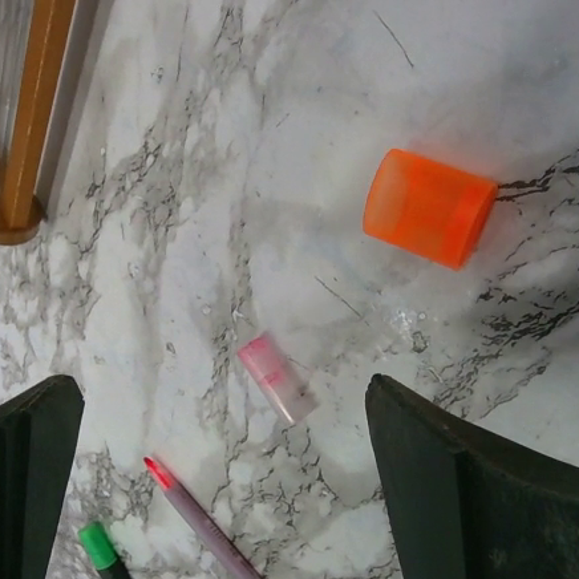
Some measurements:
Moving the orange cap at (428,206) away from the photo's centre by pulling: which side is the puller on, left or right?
right
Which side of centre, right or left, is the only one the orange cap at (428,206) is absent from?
left
